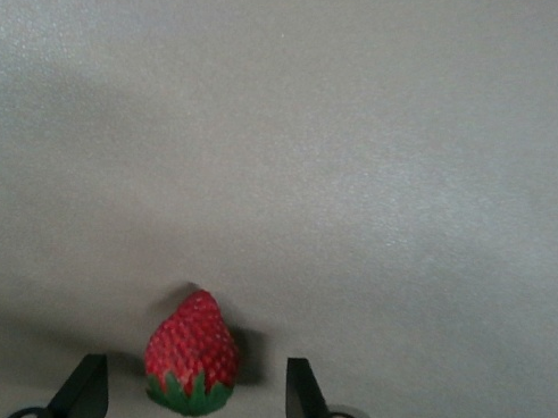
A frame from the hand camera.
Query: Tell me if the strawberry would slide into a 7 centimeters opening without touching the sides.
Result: Yes.
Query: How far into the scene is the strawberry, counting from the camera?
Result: 13.9 centimeters.
